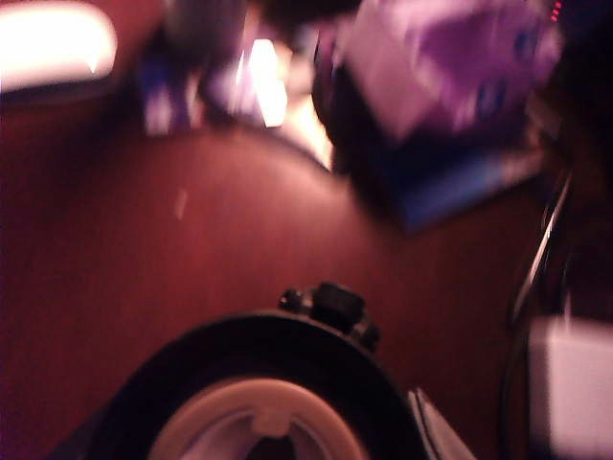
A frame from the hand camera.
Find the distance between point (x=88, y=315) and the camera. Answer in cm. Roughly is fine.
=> 27 cm.
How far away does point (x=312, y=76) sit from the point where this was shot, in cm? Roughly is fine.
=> 36 cm.
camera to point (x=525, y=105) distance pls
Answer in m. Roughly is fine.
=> 0.38 m.
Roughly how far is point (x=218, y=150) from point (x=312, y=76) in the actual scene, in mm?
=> 102 mm.
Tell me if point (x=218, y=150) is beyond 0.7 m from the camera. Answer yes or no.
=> No.
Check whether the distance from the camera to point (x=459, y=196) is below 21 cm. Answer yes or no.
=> No.
